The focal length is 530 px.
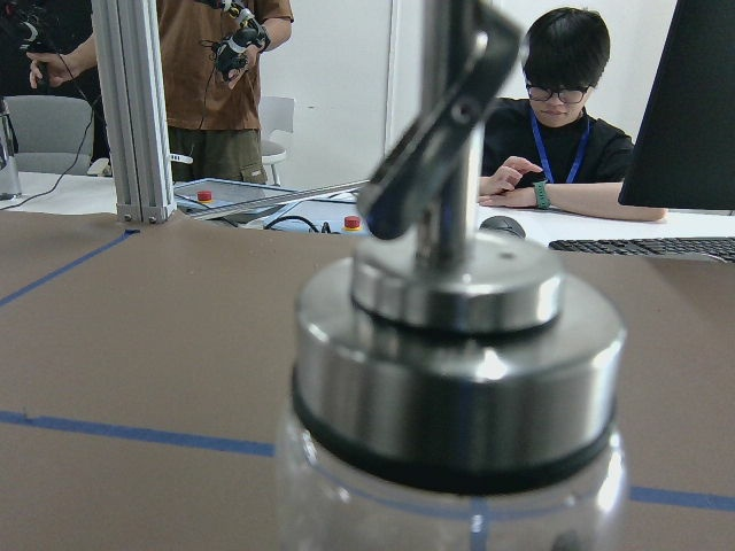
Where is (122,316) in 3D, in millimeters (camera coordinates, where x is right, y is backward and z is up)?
(-204, -439, -35)

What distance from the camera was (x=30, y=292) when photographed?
0.48 metres

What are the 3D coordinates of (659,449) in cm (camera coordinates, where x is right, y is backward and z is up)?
(16.8, -30.7, -10.2)

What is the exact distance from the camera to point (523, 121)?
1.39m

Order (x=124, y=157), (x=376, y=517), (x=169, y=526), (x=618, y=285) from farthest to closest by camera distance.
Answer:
(x=124, y=157), (x=618, y=285), (x=169, y=526), (x=376, y=517)

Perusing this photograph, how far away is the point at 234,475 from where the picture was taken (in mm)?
274

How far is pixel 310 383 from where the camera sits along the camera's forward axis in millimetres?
93

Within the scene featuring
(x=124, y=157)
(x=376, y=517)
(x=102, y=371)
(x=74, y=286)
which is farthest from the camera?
(x=124, y=157)

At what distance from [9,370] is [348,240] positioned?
1.248 ft

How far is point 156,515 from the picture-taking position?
0.816 feet

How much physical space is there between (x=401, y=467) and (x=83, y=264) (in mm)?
546

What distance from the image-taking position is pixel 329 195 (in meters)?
1.09

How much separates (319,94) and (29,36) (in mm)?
1275

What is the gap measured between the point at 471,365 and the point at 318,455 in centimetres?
3.8

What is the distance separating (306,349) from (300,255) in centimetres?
50.4

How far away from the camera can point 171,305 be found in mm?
461

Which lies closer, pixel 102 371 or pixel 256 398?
pixel 256 398

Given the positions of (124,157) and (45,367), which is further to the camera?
(124,157)

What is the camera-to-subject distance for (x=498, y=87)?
0.08m

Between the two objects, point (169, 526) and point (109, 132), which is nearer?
point (169, 526)

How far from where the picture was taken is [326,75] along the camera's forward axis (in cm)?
239.2

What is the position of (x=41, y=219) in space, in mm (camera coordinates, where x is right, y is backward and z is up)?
(-421, -682, 69)

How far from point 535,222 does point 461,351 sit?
1098 millimetres
